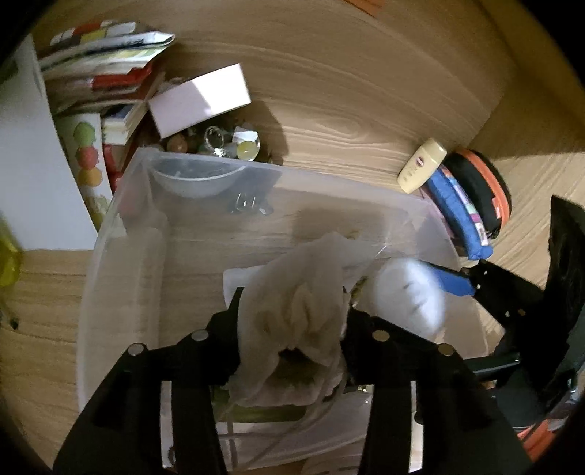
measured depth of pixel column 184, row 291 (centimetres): 14.8
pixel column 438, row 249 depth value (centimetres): 18.2
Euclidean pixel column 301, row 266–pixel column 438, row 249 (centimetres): 15.5
